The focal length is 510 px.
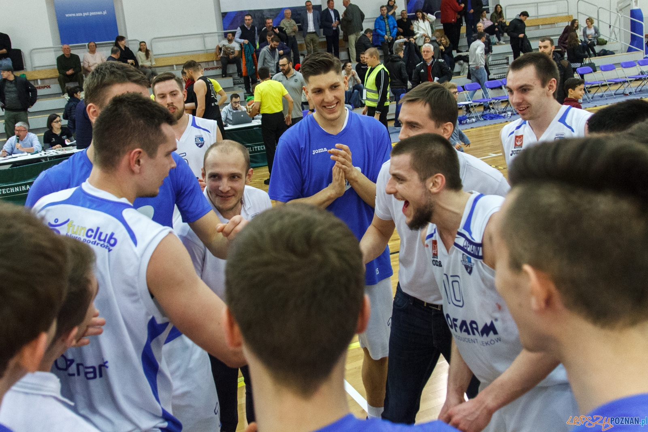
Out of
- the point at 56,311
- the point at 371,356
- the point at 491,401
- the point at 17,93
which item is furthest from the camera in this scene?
the point at 17,93

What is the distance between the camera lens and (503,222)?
1197 millimetres

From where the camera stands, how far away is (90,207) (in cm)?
179

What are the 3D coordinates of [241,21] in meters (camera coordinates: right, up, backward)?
(-2.88, 6.83, -17.94)

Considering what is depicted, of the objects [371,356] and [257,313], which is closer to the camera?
[257,313]

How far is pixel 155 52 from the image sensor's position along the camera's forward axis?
55.9 ft

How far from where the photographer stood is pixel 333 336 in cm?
99

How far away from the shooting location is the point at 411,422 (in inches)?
109

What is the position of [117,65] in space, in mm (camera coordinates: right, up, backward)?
(-1171, 855, -2896)

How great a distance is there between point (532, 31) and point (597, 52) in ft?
8.88

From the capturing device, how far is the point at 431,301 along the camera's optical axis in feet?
8.61

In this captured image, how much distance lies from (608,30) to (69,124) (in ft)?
74.8

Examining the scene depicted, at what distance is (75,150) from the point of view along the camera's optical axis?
9281 mm

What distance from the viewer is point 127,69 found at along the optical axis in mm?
2943

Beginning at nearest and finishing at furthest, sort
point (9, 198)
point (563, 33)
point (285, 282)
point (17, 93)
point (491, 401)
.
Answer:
point (285, 282) < point (491, 401) < point (9, 198) < point (17, 93) < point (563, 33)

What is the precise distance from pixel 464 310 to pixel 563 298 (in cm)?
97

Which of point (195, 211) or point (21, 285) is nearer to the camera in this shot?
point (21, 285)

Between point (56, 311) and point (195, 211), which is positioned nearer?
point (56, 311)

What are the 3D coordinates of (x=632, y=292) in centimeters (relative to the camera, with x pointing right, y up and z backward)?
(63, -16, -104)

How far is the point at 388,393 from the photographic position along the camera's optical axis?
294cm

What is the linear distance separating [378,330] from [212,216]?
1.26 metres

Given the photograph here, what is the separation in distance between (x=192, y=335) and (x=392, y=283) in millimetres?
3705

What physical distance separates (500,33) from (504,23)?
0.69 m
